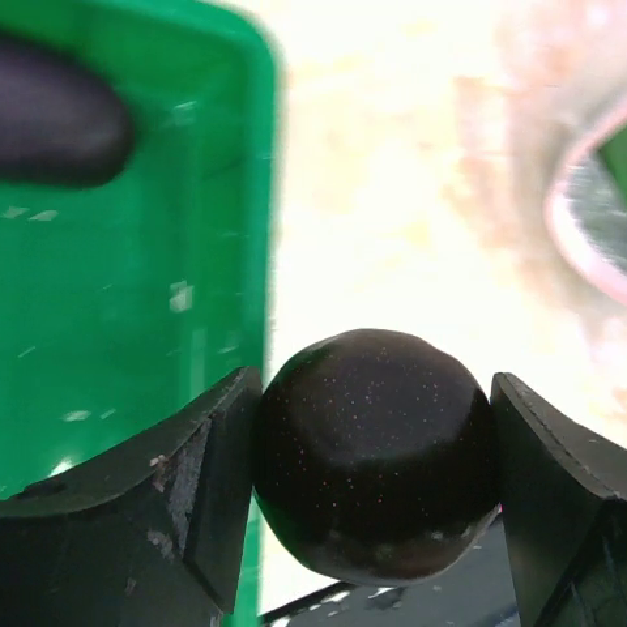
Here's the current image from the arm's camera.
If someone looks at this photo as it is, which side, right or left, should they search for the green tray at (x=35, y=312)? Answer in JSON.
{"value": "left"}
Would nudging the camera leftward bring the green tray at (x=35, y=312) closer to the middle of the view? Answer in JSON.
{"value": "yes"}
